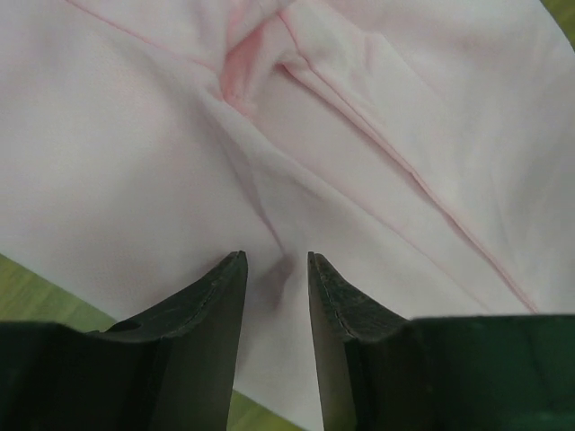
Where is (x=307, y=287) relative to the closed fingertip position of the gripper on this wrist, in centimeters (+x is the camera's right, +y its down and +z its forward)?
(1.4, 1.6, 1.7)

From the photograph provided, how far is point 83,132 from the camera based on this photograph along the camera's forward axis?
0.434 ft

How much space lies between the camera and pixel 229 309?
0.390 ft

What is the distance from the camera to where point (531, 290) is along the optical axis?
20.2 centimetres

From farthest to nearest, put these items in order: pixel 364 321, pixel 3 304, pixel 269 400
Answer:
1. pixel 269 400
2. pixel 3 304
3. pixel 364 321

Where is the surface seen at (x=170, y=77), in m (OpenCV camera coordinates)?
(-0.046, -0.054, 0.133)

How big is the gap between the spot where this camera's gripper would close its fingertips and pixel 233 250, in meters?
0.020

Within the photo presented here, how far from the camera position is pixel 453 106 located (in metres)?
0.169

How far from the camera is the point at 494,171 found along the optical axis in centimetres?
18.0

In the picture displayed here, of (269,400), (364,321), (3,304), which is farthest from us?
(269,400)

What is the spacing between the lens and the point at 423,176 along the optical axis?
6.72 inches

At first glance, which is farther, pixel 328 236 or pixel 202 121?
pixel 328 236

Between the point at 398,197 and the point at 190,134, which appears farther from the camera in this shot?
the point at 398,197

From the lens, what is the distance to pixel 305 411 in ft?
0.592

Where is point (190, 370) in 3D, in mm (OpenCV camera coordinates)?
(-21, 32, 74)

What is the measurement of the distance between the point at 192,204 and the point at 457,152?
0.129 m

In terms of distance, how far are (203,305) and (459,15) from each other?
17.1 centimetres

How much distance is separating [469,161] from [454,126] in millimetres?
20

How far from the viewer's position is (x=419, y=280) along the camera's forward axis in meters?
0.182

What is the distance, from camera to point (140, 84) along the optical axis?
0.133 metres

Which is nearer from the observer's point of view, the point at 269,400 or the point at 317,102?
the point at 317,102

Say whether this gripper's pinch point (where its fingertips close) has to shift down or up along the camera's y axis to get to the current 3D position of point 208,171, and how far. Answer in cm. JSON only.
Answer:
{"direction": "up", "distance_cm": 3.7}

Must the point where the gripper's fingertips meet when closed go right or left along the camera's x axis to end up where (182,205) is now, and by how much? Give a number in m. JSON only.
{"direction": "left", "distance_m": 0.039}

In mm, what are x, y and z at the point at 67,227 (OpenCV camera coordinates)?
(-87, 3, 137)

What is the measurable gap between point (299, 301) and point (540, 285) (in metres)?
0.147

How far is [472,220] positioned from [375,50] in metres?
0.099

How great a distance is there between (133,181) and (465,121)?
0.156 m
